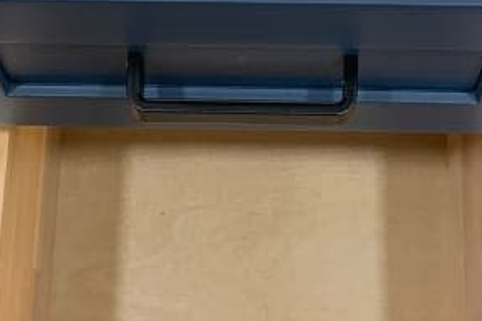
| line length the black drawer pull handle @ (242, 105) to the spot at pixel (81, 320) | 19.4 centimetres |
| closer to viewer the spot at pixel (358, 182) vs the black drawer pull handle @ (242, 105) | the black drawer pull handle @ (242, 105) |
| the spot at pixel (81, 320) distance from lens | 92.0 centimetres |
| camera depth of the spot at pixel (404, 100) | 79.4 centimetres |
